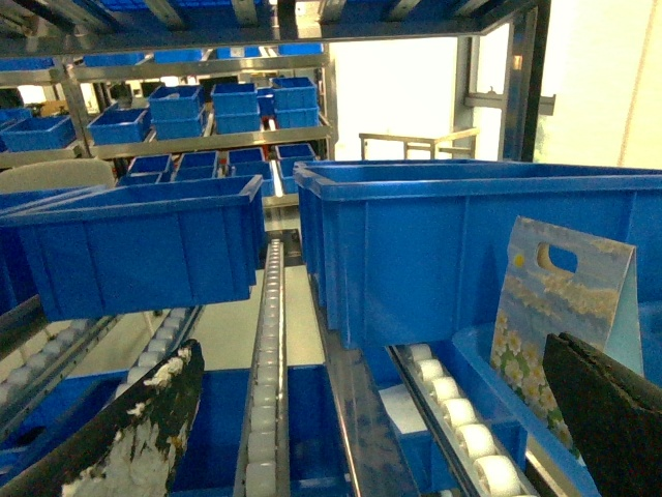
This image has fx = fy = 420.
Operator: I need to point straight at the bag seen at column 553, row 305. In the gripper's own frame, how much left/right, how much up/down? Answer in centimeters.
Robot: 14.8 cm to the right, 11.8 cm down
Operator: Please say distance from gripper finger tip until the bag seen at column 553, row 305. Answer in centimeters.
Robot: About 25.6 cm
